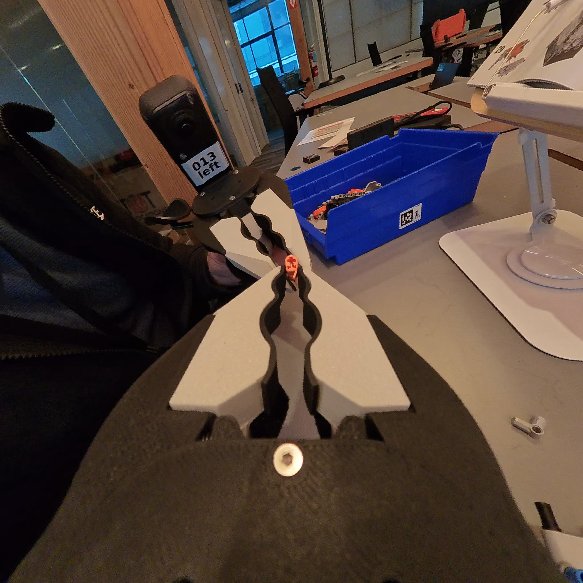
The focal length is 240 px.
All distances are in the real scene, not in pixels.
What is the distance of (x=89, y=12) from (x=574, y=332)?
2.922 ft

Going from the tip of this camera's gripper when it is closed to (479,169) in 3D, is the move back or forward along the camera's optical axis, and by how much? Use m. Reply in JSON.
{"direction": "forward", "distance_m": 0.227}

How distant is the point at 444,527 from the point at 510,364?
0.253 meters

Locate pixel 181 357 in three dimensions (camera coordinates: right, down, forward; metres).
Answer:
(-0.034, 0.021, 0.076)

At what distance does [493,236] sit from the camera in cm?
34.5

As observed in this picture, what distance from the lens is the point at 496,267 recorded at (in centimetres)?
30.3

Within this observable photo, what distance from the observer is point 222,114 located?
3.945 m

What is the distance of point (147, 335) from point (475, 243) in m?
0.478

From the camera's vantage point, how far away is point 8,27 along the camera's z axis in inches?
74.87

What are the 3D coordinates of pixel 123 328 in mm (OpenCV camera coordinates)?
(-218, 47, 317)

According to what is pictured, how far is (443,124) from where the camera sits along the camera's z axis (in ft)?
2.017

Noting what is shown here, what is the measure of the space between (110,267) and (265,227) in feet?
0.785

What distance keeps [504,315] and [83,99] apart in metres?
3.446

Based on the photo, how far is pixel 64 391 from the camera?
8.91 inches

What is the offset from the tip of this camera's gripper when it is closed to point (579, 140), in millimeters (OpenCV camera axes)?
(219, -100, 34)

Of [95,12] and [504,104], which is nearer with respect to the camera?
[504,104]

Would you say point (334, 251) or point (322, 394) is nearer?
point (322, 394)

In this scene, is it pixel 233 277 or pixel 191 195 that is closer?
pixel 233 277

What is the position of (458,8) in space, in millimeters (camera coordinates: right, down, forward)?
(2875, -4873, 4214)

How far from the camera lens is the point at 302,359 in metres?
0.294

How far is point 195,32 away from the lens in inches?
133.20

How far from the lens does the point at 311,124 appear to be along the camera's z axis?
1349mm

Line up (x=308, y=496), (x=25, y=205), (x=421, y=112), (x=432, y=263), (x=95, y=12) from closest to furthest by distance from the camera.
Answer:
(x=308, y=496) < (x=25, y=205) < (x=432, y=263) < (x=95, y=12) < (x=421, y=112)

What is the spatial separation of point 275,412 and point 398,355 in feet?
0.697

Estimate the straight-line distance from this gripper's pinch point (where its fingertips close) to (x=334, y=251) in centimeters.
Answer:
23.9

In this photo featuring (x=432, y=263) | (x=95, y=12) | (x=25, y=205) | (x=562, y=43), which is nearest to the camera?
(x=562, y=43)

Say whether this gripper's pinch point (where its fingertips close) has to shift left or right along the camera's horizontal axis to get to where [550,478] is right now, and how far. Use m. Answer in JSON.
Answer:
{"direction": "right", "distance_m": 0.175}
